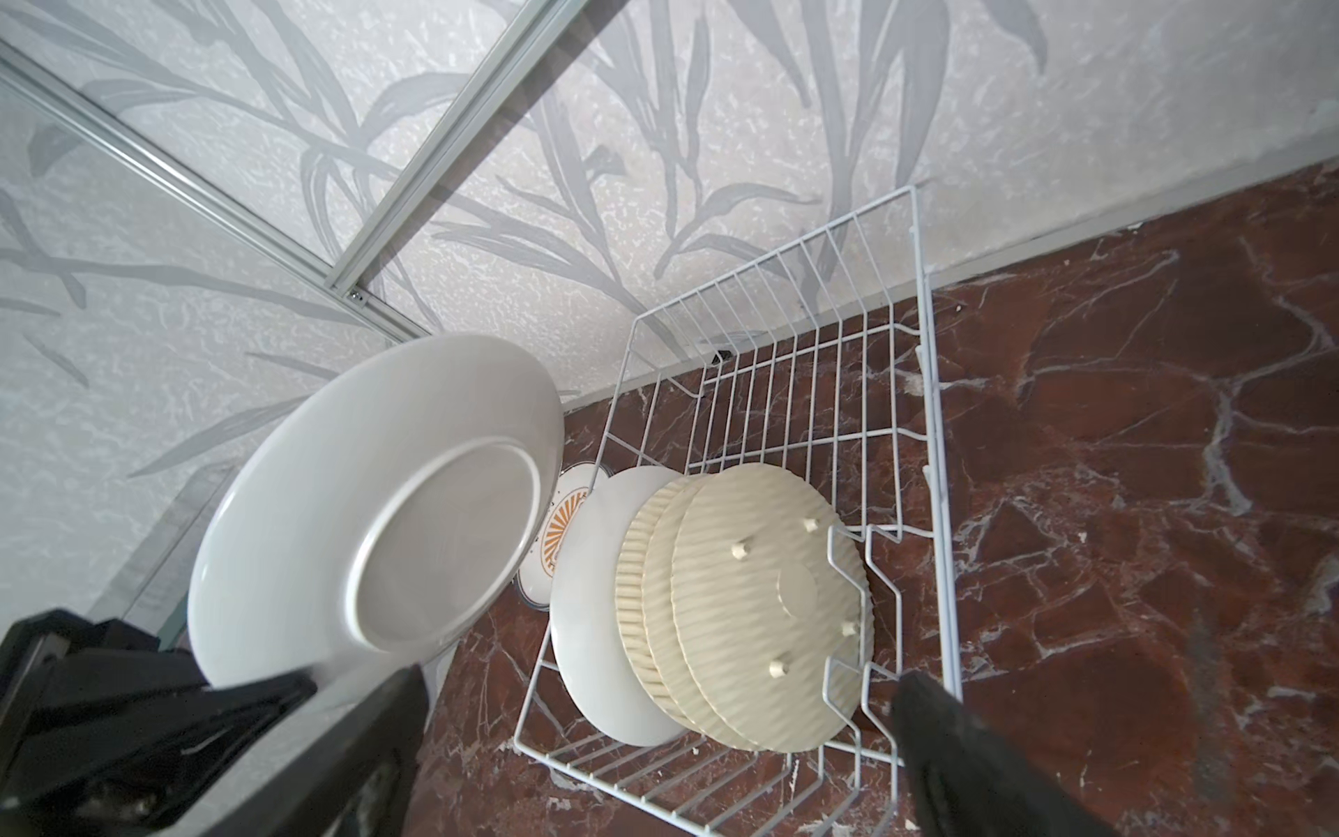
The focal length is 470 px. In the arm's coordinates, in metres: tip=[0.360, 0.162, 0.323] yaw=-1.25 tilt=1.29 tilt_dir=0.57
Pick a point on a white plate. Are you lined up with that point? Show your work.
White plate: pixel (369, 536)
Where the gripper would land, going straight down: (1006, 815)
Offset right in the picture ~ -0.136 m
Offset up in the picture ~ 0.070 m
Picture right, in the arm's axes = (cos(yaw), sin(yaw)) = (cos(-1.25), sin(-1.25)) = (0.315, -0.949)
Picture up, in the arm's axes = (-sin(yaw), cos(yaw)) = (0.949, 0.315)
Move = offset right * picture right + offset up * picture up = -0.136 * (0.315, -0.949) + 0.070 * (0.949, 0.315) = (0.024, 0.151) m
Goal = tip + move = (0.360, 0.162) + (0.024, 0.151) = (0.384, 0.313) m
Length of the move = sqrt(0.024**2 + 0.151**2) = 0.153 m
Lined up (within 0.02 m)? 0.153 >= 0.02, so no
